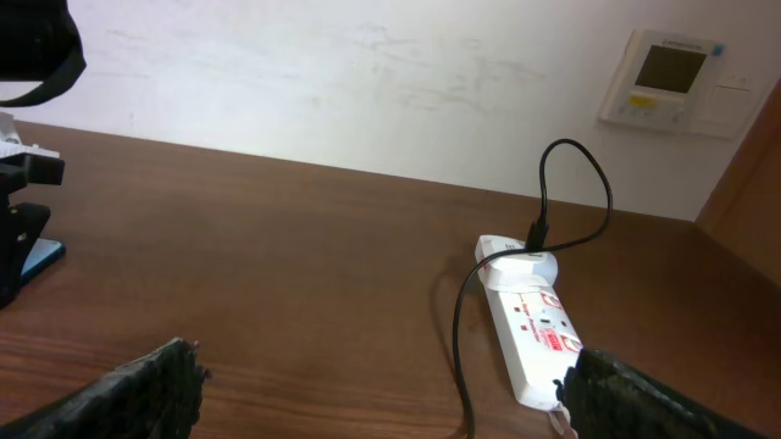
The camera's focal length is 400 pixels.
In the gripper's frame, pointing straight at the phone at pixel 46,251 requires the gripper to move down.
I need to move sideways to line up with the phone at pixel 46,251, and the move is 295 mm to the left.
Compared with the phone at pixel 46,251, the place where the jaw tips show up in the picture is lower.
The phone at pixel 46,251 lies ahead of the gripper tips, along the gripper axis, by 222 mm.
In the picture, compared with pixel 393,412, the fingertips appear higher.
